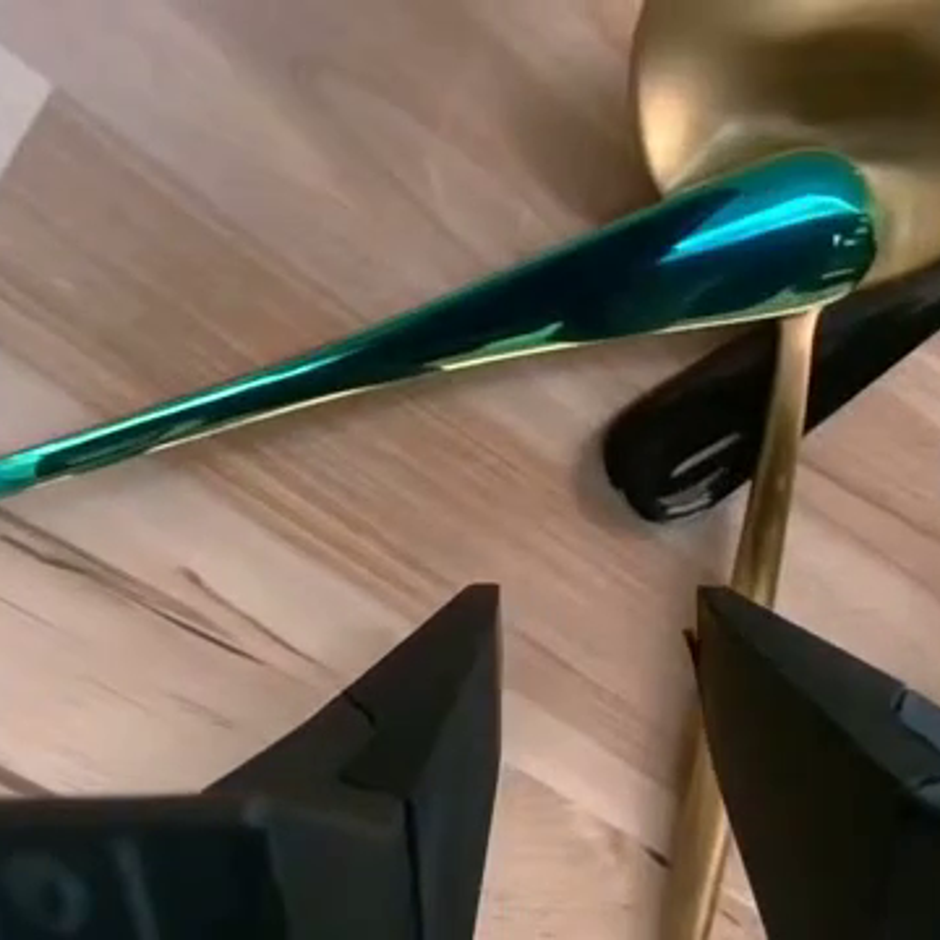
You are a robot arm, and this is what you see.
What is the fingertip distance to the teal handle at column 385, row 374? 42 millimetres
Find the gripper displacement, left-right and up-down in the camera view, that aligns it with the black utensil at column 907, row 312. 39 millimetres to the right and 36 millimetres up
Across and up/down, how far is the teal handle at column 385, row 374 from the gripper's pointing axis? 29 millimetres to the left and 29 millimetres up
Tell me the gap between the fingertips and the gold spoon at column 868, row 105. 67 millimetres
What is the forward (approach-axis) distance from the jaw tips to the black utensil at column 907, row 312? 15 millimetres
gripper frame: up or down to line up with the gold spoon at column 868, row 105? up
